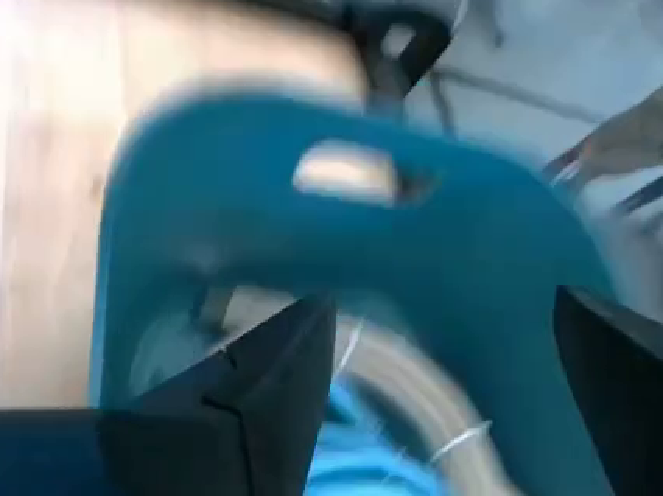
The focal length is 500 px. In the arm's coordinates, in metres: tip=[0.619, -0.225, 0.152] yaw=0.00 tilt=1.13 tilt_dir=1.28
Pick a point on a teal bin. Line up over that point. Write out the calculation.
Teal bin: at (361, 248)
Going straight down, the gripper lands at: (251, 448)
Offset right in the image ≈ 0.021 m
Offset up in the image ≈ 0.078 m
Image right, in the arm's axes = (cos(yaw), sin(yaw)) = (cos(0.00), sin(0.00)) = (1.000, 0.000)
Image up, in the arm's axes = (-sin(yaw), cos(yaw)) = (0.000, 1.000)
Move = offset right × image right + offset up × image up = 0.021 × (1.000, 0.000) + 0.078 × (0.000, 1.000) = (0.021, 0.078) m
Target = tip + move = (0.619, -0.225) + (0.021, 0.078) = (0.640, -0.147) m
Length of the move = √(0.021² + 0.078²) = 0.081 m
Already lined up (within 0.02 m)? 0.081 ≥ 0.02, so no
